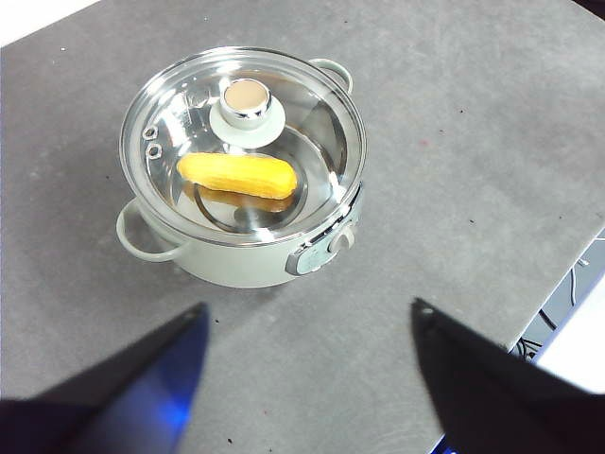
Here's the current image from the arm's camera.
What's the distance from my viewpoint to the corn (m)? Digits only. 0.450
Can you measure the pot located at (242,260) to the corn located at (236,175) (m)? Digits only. 0.100
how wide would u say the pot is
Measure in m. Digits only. 0.230
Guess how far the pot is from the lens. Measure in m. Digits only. 0.400
